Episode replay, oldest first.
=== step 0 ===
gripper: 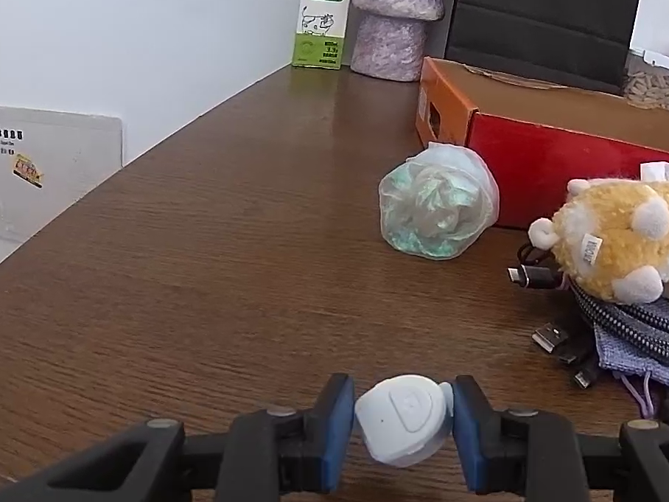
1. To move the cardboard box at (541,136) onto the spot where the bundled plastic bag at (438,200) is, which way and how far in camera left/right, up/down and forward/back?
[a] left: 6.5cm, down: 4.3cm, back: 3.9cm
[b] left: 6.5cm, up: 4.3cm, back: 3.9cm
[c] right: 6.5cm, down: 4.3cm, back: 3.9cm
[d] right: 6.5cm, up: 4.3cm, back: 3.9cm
[a] left: 6.5cm, down: 4.3cm, back: 3.9cm
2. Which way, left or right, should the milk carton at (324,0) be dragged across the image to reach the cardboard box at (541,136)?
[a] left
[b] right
[b] right
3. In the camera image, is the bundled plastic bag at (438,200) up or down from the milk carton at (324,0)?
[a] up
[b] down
[b] down
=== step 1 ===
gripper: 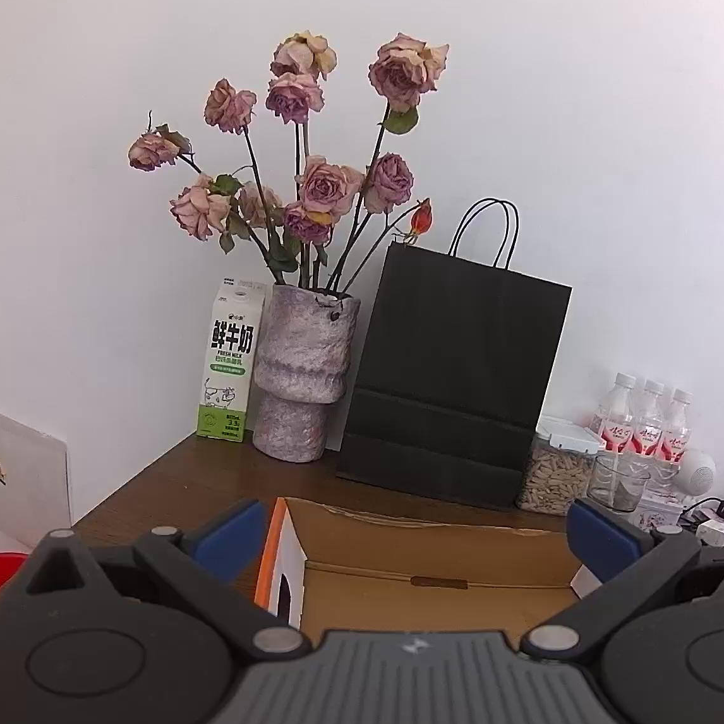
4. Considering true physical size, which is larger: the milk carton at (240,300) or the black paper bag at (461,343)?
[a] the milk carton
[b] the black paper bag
[b] the black paper bag
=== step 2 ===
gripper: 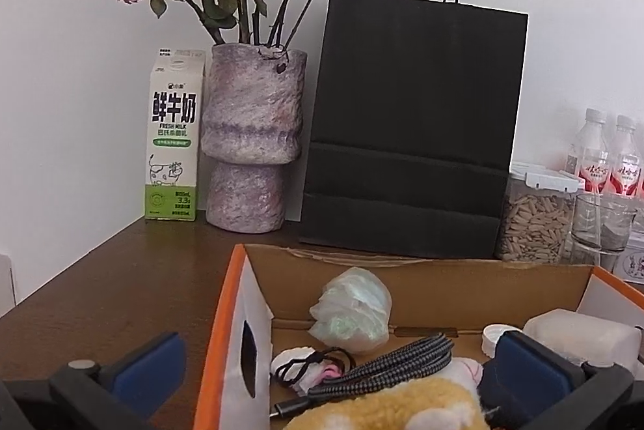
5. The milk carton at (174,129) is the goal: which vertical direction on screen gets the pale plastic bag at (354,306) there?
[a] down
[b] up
[b] up
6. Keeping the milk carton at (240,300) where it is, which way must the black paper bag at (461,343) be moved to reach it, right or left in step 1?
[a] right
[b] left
[b] left
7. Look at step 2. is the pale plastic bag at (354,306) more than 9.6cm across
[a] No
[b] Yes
[a] No
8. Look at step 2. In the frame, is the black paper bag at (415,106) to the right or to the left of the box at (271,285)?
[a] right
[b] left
[a] right
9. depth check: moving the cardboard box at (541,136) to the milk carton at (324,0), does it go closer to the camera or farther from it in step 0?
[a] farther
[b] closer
[a] farther
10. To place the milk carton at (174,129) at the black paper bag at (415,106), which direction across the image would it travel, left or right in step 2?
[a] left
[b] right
[b] right
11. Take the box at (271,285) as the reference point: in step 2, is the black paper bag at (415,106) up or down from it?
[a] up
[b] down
[a] up
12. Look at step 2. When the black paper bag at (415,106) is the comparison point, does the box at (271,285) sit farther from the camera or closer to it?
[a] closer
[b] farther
[a] closer
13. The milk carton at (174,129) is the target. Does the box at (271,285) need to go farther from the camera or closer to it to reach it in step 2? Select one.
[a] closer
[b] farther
[b] farther
